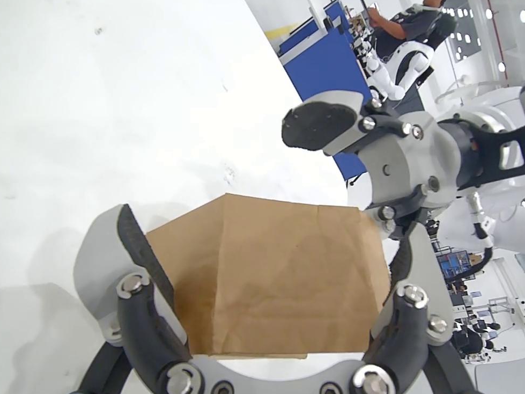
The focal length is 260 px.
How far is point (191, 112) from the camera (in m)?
0.266
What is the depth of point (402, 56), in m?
2.066
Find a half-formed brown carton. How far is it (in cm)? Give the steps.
Pixel: (275, 274)
Opposite edges: (266, 356), (268, 199)
Span in pixels = √((268 - 266)² + (356 - 199)²) = 157 px
Physical span ≈ 7.9 cm
Distance from the camera = focal length · physical span / span in pixels = 260 · 7.9 / 157 = 13.1 cm
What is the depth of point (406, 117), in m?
0.178
